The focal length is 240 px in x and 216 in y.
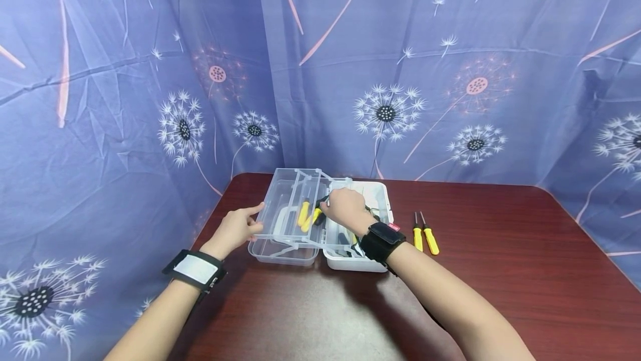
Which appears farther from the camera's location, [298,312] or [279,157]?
[279,157]

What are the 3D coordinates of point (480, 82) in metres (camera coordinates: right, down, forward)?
(0.368, -0.245, 0.538)

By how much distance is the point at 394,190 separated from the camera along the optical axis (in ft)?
2.53

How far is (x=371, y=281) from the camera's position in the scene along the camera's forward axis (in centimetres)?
52.1

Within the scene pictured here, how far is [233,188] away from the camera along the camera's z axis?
2.514 feet

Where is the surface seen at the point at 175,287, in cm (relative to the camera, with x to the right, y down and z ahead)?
(-21.6, 18.0, 36.3)

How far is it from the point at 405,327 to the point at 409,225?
260 millimetres

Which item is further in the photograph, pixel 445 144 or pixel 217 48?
pixel 445 144

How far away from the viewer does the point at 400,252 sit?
0.37 m

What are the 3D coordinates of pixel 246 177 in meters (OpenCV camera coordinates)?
(-0.240, -0.008, 0.802)

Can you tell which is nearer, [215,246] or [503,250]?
[215,246]

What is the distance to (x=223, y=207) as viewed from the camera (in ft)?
2.31

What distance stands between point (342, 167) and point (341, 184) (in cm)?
12.2

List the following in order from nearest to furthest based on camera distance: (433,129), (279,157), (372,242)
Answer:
1. (372,242)
2. (433,129)
3. (279,157)

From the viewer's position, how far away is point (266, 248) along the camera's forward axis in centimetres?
60.2

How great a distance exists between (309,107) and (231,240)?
39.4cm

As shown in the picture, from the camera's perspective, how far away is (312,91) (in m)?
0.57

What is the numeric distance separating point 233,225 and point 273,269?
0.18 meters

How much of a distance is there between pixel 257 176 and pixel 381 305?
56.0 centimetres

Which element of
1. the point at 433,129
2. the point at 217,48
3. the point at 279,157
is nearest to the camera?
the point at 217,48

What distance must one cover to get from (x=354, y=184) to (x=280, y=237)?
0.903ft

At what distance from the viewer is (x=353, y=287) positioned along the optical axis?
0.51 m

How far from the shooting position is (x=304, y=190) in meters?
0.62
